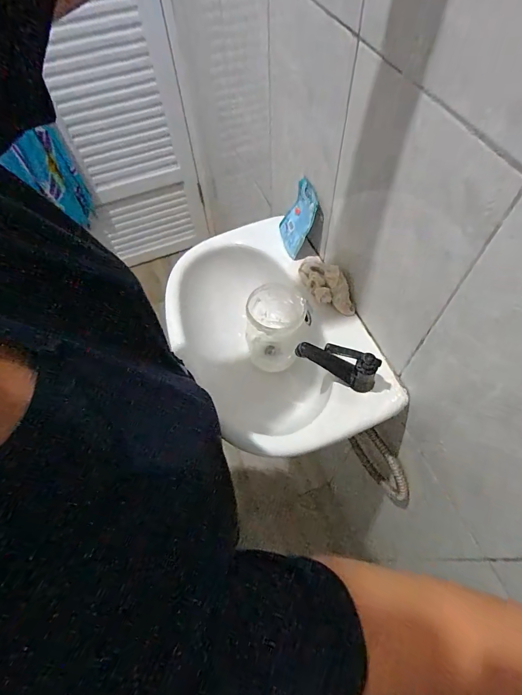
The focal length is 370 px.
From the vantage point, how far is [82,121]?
122.0 centimetres

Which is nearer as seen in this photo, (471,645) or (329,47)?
(471,645)

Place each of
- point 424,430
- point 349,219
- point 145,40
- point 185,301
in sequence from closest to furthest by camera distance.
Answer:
point 424,430 → point 349,219 → point 185,301 → point 145,40

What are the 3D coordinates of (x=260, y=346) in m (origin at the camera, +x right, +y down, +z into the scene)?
(0.000, -0.001, 0.704)

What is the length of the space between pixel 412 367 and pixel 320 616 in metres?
0.329

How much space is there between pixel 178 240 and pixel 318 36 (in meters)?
1.373

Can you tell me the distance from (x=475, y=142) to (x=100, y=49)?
4.109 feet

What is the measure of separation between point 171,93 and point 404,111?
120.1cm

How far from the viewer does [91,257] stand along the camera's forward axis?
294 millimetres

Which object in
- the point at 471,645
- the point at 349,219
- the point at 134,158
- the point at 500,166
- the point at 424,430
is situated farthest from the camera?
the point at 134,158

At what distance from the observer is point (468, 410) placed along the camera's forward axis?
0.411 metres

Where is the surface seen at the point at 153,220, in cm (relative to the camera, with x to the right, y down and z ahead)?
(-47.3, -55.6, 161.4)

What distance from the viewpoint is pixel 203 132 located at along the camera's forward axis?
1.389m

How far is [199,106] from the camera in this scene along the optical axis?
4.306ft

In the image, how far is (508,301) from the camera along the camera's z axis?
0.315 metres

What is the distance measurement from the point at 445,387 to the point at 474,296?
135 millimetres

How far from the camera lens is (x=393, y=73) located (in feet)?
1.137

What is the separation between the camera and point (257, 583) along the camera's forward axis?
26.9 cm

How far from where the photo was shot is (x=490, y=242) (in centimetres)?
31.2

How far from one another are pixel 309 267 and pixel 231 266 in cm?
17.0

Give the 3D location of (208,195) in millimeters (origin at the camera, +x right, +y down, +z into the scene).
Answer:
(-227, -655, 1579)

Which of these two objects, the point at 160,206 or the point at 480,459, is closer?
the point at 480,459

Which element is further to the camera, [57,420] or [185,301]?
[185,301]
